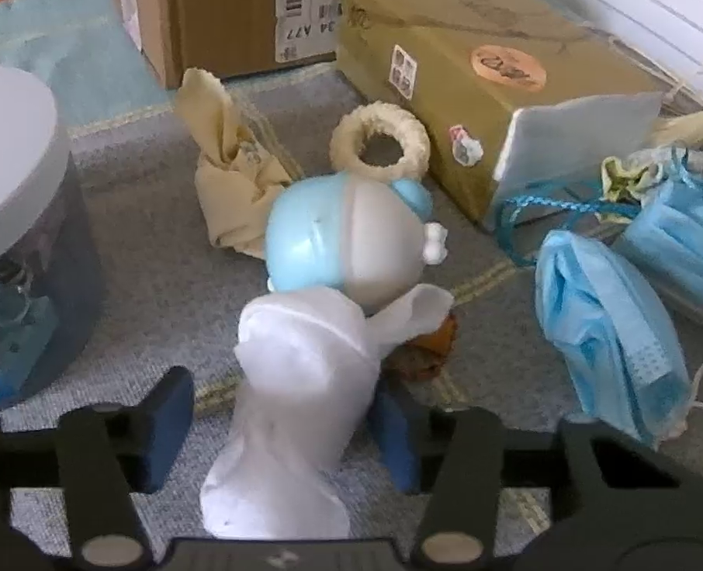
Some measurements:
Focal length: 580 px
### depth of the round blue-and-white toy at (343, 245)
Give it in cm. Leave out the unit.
15.9

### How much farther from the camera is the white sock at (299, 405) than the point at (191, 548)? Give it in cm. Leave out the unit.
7.2

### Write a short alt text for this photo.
Gripper over a white cloth item among household clutter

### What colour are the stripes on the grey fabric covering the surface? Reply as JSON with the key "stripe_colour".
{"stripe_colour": "yellow"}

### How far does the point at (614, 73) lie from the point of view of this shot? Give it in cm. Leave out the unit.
21.2

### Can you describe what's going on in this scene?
A dark gripper is positioned around a crumpled white cloth item on a grey fabric surface. Behind it are a round blue-and-white toy, a beige cloth and a cream-coloured ring, with boxes at the back. Blue face masks lie on the right, and part of a clear container with a white lid shows on the left.

